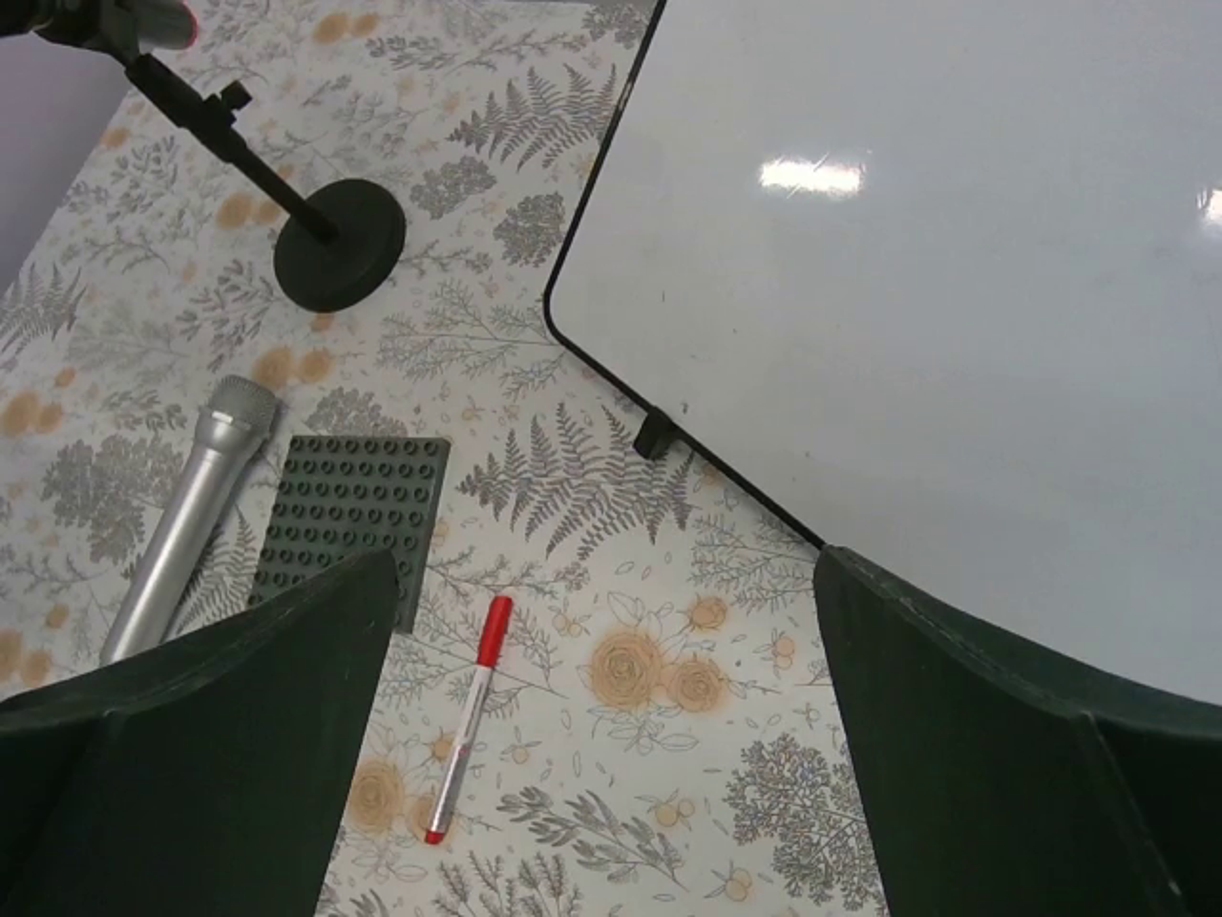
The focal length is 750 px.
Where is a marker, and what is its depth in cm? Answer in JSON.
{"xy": [499, 612], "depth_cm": 44.6}
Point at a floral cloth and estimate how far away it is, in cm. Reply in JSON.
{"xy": [659, 768], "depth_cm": 39.7}
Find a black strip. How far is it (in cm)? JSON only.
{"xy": [770, 505], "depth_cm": 39.2}
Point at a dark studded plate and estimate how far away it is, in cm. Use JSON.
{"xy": [354, 495], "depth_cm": 50.3}
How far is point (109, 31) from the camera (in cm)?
39.6
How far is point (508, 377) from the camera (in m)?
0.507
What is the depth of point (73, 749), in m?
0.060
